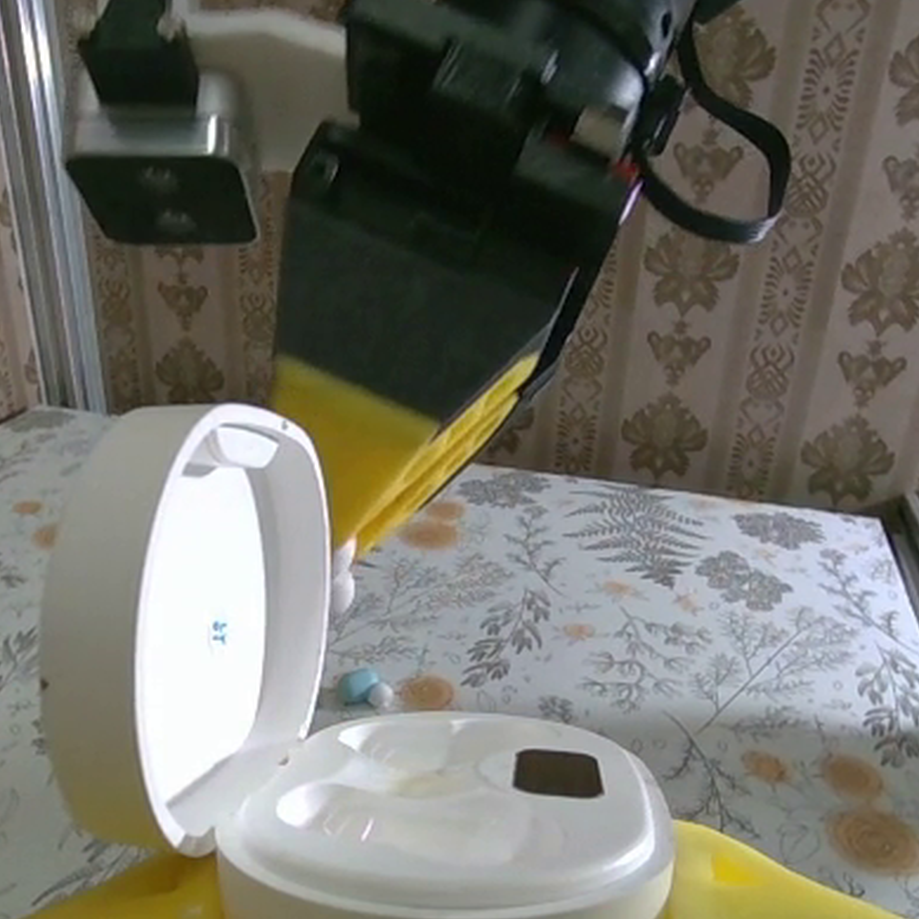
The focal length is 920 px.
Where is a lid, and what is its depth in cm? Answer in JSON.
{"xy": [183, 622], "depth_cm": 9.1}
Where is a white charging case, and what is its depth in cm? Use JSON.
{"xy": [445, 880], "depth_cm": 6.4}
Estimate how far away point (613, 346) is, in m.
0.721
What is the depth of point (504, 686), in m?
0.472
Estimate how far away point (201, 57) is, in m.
0.206
